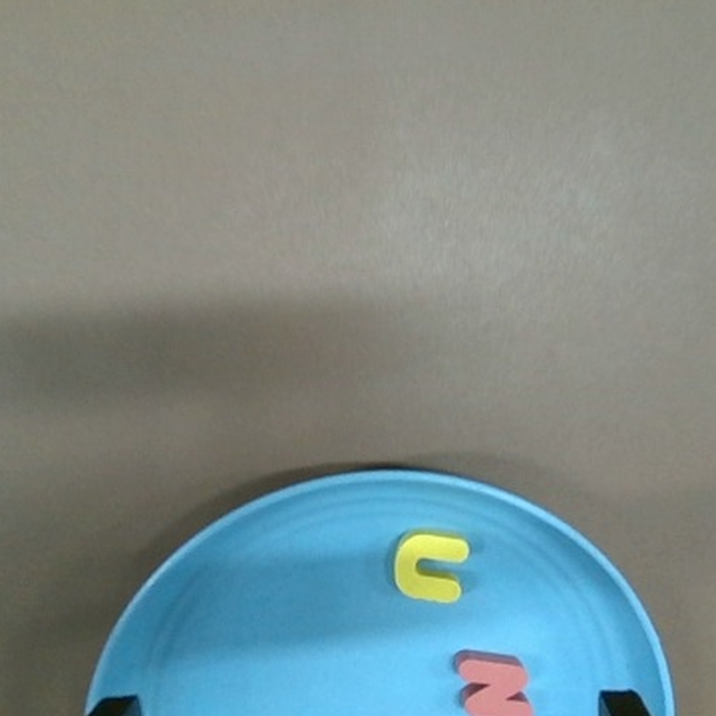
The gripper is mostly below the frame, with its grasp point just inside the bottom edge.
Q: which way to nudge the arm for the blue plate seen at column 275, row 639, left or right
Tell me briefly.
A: The blue plate is positioned to the gripper's left.
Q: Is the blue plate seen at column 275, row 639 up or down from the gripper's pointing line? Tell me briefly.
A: Go down.
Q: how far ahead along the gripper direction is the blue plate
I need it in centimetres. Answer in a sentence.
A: Ignoring sideways offset, the blue plate is ahead of the fingertips along the approach axis by 10.3 centimeters.
